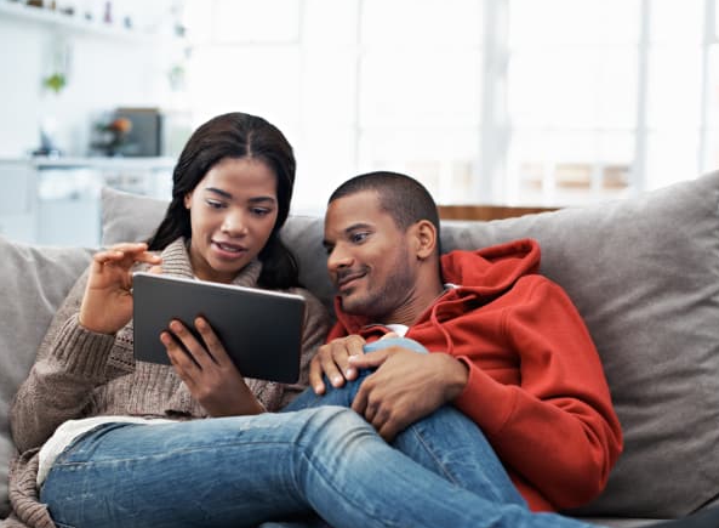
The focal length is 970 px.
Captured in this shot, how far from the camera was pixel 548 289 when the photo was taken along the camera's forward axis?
1.69 metres

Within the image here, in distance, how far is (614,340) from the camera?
68.7 inches

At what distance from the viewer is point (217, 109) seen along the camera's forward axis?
697 cm

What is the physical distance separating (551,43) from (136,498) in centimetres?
545

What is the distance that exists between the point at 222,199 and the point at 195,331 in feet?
1.21

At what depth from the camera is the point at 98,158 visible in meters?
5.93

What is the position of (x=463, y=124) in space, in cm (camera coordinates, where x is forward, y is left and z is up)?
(647, -69, 92)

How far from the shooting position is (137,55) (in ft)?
23.2

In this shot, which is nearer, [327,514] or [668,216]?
[327,514]

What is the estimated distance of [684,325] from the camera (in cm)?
173

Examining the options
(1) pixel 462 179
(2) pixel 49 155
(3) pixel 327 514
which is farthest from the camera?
(1) pixel 462 179

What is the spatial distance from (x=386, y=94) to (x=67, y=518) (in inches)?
213

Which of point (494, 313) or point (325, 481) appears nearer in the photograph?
point (325, 481)

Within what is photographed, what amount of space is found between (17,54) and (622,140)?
147 inches

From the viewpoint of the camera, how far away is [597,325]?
1.76m

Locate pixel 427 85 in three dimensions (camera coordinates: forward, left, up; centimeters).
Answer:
(655, -45, 119)

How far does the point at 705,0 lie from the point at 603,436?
5.23 meters

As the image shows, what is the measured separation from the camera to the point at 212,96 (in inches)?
274

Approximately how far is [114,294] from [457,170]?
5.10 m

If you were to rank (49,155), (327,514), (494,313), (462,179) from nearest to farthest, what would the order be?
(327,514), (494,313), (49,155), (462,179)

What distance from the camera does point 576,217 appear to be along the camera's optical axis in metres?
1.85

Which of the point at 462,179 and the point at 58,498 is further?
the point at 462,179

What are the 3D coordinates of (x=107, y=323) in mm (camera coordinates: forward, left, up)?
(1574, 408, -96)
